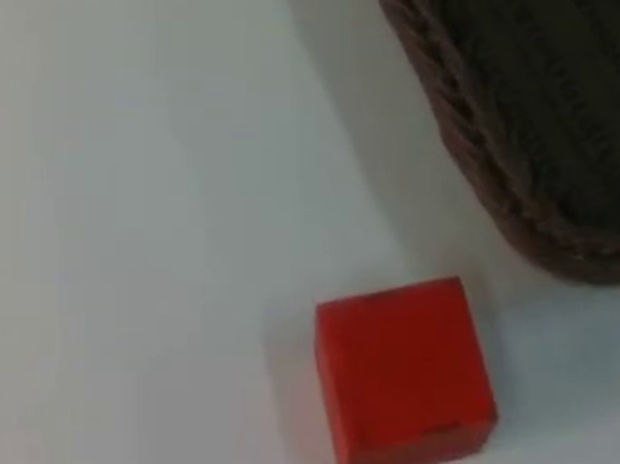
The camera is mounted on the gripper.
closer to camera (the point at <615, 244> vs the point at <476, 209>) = the point at <615, 244>
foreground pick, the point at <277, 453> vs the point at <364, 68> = the point at <277, 453>
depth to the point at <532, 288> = 41.5 centimetres
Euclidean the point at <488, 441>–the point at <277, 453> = 7.4 centimetres
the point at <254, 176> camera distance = 43.5 centimetres
